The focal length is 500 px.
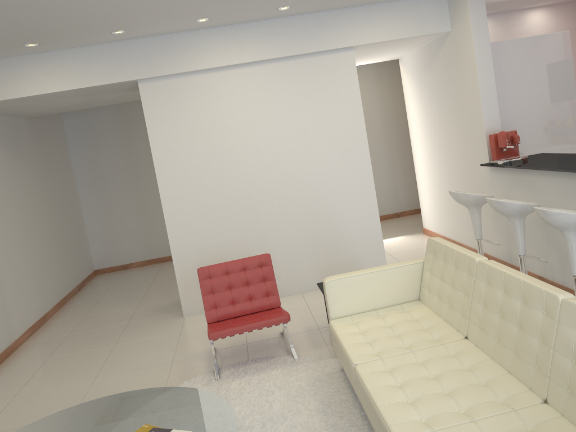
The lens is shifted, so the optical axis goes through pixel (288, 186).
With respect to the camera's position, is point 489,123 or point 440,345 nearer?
point 440,345

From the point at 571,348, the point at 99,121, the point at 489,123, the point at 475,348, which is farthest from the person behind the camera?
the point at 99,121

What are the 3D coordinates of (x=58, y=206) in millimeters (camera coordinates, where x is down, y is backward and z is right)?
(316, -7822, -3601)

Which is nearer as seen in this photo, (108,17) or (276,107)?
(108,17)

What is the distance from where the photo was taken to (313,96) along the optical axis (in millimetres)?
5786

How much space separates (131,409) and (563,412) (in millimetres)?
2322

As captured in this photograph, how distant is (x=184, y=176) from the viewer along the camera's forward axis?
5.69 meters

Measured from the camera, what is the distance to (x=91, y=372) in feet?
15.4

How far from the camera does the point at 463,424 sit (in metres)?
2.25

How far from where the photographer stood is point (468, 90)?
223 inches

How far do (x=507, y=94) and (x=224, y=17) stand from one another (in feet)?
10.7

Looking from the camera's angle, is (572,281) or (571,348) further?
(572,281)

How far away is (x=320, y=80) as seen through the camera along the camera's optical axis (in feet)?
19.0

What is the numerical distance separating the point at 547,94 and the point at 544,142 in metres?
0.54

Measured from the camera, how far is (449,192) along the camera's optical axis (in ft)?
17.3

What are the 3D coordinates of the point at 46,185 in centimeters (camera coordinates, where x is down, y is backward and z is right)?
(-1, -750, -363)

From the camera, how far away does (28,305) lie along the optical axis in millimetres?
6211

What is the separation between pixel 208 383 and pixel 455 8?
4.69m

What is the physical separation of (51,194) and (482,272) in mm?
6677

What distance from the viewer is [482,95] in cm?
543

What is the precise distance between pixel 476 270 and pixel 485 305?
0.22 meters

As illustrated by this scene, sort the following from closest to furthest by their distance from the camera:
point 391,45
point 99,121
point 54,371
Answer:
point 54,371 → point 391,45 → point 99,121

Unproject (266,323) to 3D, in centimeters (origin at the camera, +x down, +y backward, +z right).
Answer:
(113, -412, -18)
